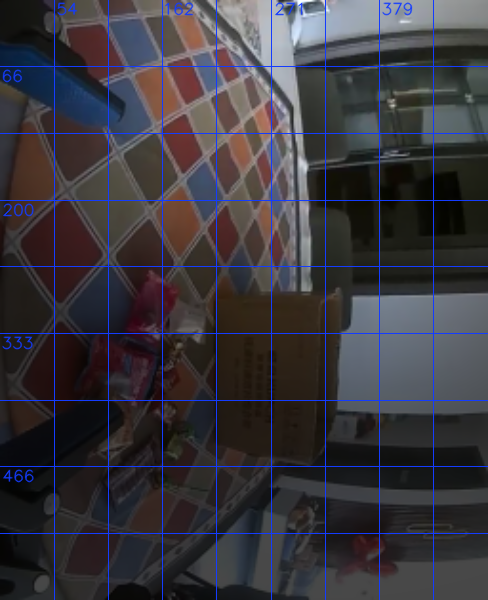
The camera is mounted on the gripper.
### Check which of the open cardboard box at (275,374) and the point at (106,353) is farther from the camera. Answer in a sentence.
The open cardboard box at (275,374) sits farther back.

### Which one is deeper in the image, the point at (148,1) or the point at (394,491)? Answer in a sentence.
The point at (394,491) is more distant.

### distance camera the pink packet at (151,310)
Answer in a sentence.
Its depth is about 31.6 centimeters.

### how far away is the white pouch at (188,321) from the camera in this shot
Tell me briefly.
Depth: 36.9 centimeters.

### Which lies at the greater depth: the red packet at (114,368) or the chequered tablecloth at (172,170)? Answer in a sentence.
The chequered tablecloth is further.

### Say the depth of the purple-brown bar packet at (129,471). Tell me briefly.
30.6 centimeters from the camera.

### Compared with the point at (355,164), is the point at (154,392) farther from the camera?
No

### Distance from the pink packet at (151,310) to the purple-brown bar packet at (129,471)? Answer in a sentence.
That's roughly 17.9 centimeters.

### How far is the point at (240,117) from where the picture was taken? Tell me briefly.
About 53.0 centimeters.

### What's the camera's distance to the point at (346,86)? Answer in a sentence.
That's 165.9 centimeters.

